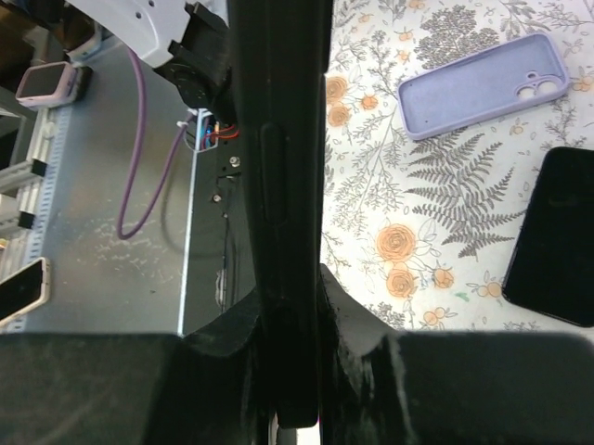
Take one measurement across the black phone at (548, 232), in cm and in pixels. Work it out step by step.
Real size ≈ 14.2 cm
Opposite edges: (548, 153), (548, 314)
Size in the image = 314 - 153 = 161 px
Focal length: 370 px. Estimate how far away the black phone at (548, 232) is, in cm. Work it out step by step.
Depth = focal length * real size / size in the image = 370 * 14.2 / 161 = 32.6 cm
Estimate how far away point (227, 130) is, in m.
0.505
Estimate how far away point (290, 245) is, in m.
0.065
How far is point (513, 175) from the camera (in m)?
0.338
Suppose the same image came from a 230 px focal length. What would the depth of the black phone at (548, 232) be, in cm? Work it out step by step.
Depth = focal length * real size / size in the image = 230 * 14.2 / 161 = 20.3 cm
